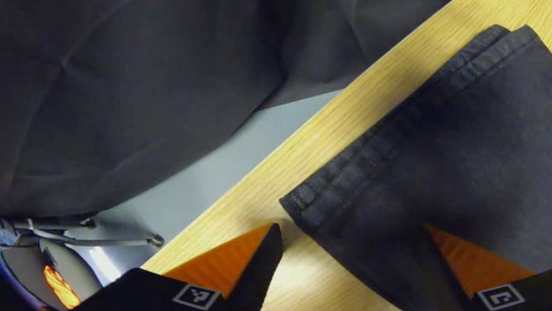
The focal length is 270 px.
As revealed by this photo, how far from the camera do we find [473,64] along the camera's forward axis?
12.9cm

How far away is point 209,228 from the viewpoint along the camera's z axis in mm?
166

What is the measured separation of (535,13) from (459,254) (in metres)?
0.239

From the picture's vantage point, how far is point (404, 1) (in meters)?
0.445

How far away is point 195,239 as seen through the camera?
0.169 metres

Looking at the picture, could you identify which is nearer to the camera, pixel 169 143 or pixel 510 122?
pixel 510 122

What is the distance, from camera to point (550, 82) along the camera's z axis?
110 mm

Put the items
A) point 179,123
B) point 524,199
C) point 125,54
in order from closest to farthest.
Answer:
point 524,199 → point 125,54 → point 179,123

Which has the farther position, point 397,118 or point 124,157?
point 124,157

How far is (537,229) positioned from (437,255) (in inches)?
3.66

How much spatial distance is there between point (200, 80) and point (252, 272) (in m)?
0.513

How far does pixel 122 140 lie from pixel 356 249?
0.609 metres

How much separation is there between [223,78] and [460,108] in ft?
1.702

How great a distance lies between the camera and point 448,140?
0.432 ft

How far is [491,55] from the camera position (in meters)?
0.124

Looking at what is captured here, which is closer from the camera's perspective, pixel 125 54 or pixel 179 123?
pixel 125 54

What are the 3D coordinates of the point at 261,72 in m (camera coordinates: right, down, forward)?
(-0.041, -0.217, 0.606)

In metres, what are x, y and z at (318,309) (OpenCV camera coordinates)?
(0.018, 0.113, 0.145)

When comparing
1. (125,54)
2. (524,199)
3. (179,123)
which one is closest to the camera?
(524,199)

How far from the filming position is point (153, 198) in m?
1.104

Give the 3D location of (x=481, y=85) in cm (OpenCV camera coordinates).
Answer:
(12.8, -4.8, 12.8)

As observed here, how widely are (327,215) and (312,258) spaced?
0.107 ft

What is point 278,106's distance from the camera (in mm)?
962
